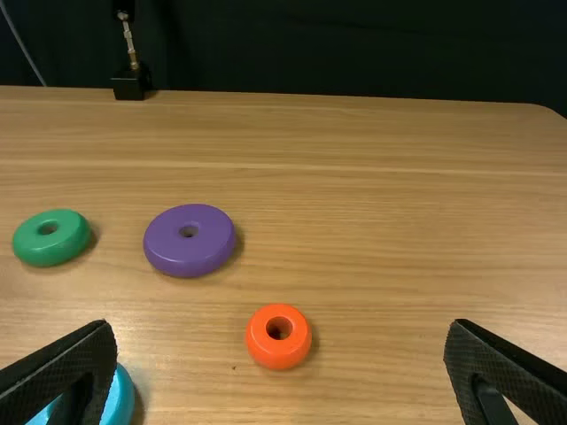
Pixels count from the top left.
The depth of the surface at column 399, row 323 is 25.2 centimeters.
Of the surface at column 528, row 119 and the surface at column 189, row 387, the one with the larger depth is the surface at column 528, row 119.
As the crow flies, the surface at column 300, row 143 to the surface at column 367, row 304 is 25.3 centimeters.
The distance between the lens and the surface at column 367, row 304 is 26.4 centimeters.
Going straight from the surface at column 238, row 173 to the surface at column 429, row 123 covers 31.1 centimeters.
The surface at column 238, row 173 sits 39.6 centimeters from the camera.
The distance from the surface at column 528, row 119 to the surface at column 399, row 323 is 48.4 centimeters.
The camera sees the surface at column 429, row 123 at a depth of 51.6 centimeters.
